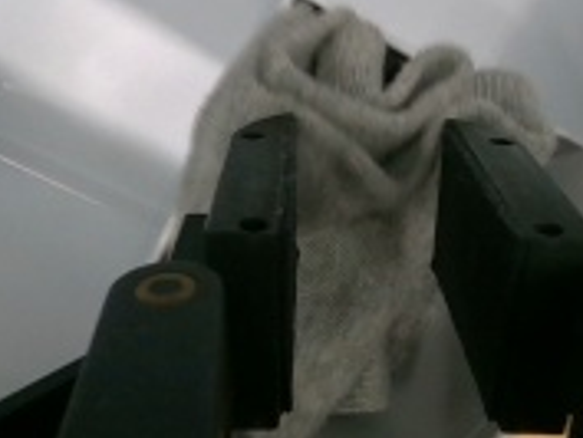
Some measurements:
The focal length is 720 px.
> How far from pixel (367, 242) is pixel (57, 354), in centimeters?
Close to 6.4 cm.
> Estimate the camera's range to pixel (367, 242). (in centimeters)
About 10.5 cm.
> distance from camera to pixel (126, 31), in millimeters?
169 mm.
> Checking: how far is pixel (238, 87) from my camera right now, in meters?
0.099 m, roughly.
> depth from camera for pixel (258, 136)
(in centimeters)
9.3 cm, roughly.
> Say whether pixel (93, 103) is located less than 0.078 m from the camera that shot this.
no
